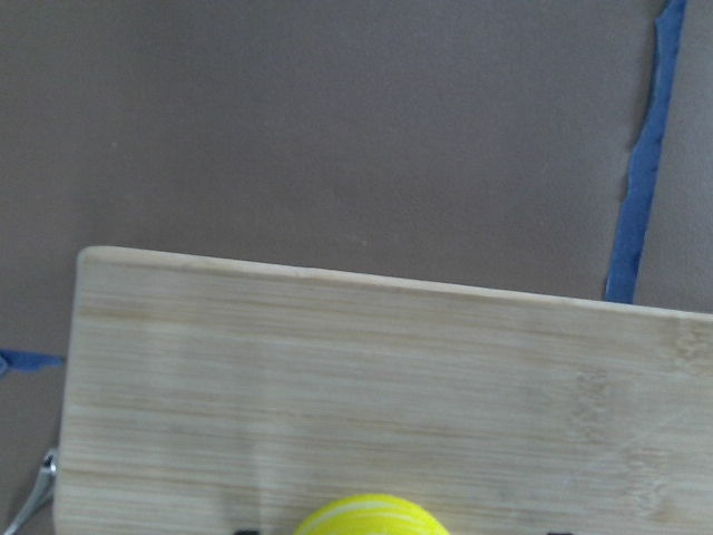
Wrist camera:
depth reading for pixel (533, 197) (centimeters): 17.1
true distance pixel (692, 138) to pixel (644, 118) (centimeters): 1.8
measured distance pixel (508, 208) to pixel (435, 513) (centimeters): 9.9
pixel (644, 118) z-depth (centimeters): 17.1
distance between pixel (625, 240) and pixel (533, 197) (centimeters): 3.5
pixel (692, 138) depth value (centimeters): 17.2
